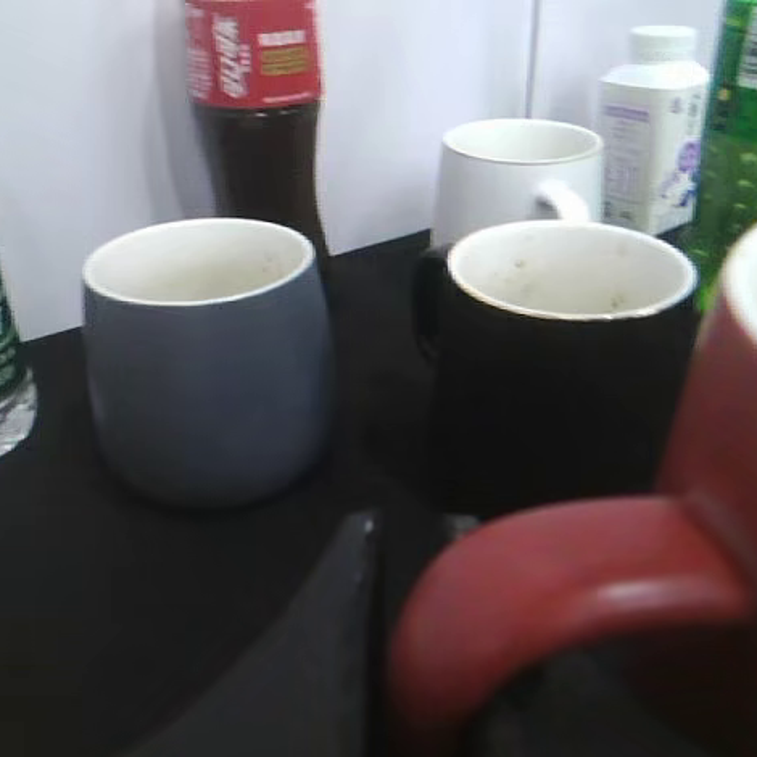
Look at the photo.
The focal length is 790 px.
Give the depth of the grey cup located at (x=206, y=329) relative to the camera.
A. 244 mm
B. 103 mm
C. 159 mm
A
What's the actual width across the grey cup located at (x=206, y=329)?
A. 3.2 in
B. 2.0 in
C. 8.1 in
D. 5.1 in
A
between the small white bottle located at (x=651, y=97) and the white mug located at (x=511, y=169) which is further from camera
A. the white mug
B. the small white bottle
B
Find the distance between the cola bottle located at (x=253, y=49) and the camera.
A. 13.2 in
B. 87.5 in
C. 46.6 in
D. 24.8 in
A
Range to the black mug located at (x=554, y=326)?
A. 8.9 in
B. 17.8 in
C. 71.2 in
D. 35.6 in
A
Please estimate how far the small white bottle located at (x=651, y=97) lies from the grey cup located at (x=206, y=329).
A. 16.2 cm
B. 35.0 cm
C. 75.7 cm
B
